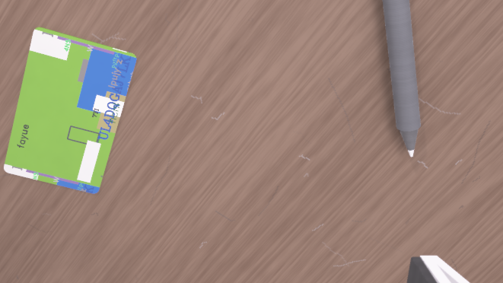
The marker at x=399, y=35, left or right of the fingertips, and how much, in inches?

Approximately 4.3 inches right.

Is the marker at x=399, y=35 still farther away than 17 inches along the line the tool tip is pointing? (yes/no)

no

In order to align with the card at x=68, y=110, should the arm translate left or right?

Left, no doubt.

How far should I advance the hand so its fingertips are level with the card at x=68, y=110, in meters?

0.189 meters in the pointing direction.

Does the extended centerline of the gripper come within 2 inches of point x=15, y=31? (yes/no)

no

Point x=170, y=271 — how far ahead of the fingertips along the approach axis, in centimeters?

Close to 19.2 centimeters.

